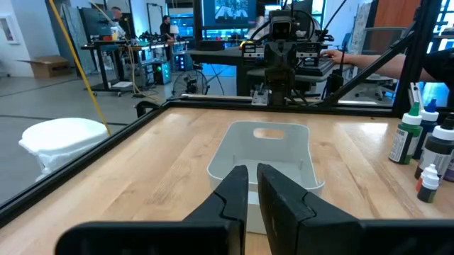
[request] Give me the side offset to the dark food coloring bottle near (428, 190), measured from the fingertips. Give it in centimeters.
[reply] 28.1 centimeters right
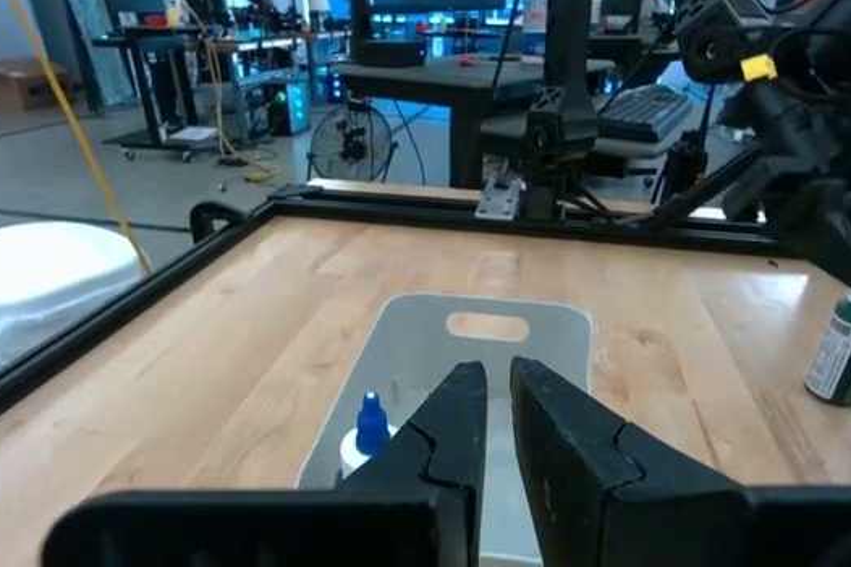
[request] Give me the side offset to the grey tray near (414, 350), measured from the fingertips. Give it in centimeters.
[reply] 3.3 centimeters left
